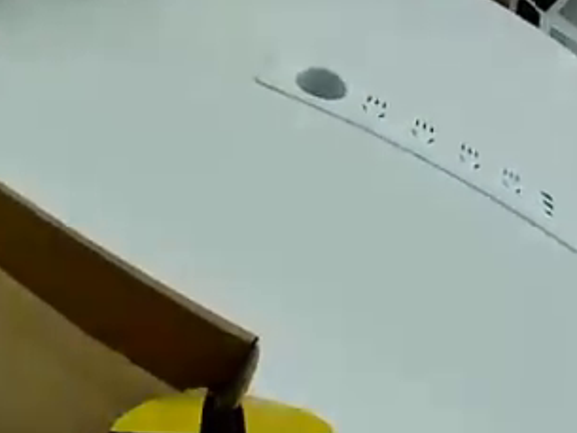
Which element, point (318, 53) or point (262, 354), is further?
point (318, 53)

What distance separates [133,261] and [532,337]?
23.7 centimetres

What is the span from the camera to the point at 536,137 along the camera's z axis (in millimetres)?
346

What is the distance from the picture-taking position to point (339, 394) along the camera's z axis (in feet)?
0.549

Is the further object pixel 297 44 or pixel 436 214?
pixel 297 44

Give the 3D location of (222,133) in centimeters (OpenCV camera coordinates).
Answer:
(-4.1, -5.3, 24.7)

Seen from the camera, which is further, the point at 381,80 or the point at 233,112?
the point at 381,80

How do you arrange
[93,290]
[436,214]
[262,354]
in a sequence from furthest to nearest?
[436,214]
[262,354]
[93,290]

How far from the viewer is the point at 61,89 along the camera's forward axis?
0.799 feet

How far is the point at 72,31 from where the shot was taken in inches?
11.49

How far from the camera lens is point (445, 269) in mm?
222

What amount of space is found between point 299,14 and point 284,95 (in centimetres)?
15.1

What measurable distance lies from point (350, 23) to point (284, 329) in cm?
33.6

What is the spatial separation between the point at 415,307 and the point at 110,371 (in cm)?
15.3

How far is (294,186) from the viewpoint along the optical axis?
23.3cm

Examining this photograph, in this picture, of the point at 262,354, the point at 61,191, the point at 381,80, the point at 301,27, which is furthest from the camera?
the point at 301,27

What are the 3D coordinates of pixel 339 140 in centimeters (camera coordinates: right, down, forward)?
(3.5, -5.1, 26.6)

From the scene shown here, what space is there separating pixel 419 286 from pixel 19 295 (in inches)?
7.91

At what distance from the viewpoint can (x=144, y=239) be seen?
0.191 m

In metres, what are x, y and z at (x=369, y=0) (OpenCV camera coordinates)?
(0.112, -0.269, 0.446)

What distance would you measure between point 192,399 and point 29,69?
0.289m

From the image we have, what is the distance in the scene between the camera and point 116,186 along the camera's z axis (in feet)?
0.675

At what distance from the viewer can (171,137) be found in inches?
9.29
